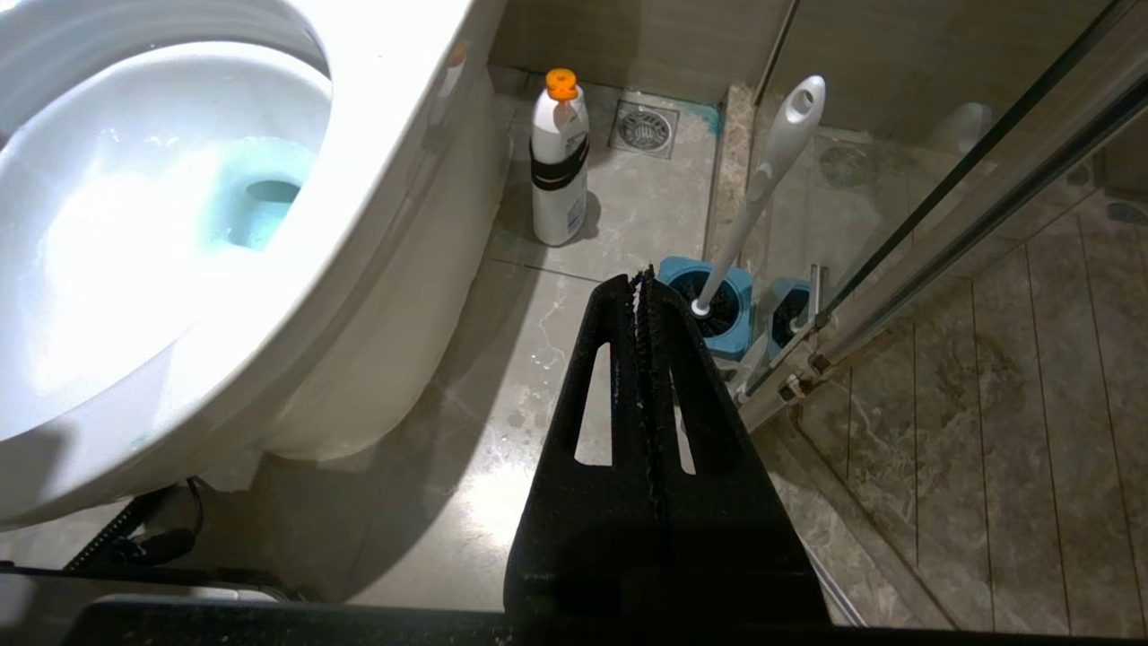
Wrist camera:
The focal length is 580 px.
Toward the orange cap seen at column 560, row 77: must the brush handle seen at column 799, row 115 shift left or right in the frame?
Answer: left
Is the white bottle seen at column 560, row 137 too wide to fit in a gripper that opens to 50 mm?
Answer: yes
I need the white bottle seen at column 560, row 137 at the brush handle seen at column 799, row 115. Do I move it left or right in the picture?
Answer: right
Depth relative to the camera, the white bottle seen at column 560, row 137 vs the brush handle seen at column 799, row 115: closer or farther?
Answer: farther
